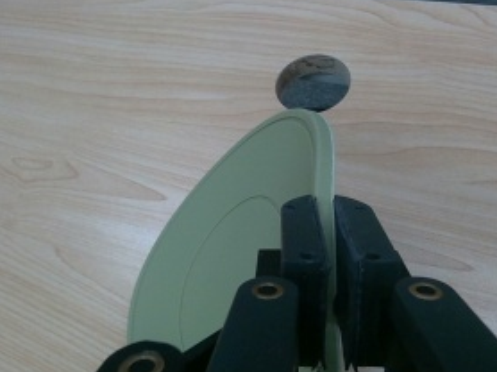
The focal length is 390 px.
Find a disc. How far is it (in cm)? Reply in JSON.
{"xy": [313, 81], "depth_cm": 27.0}
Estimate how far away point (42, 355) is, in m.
0.212
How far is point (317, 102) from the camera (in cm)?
25.3
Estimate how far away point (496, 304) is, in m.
0.181
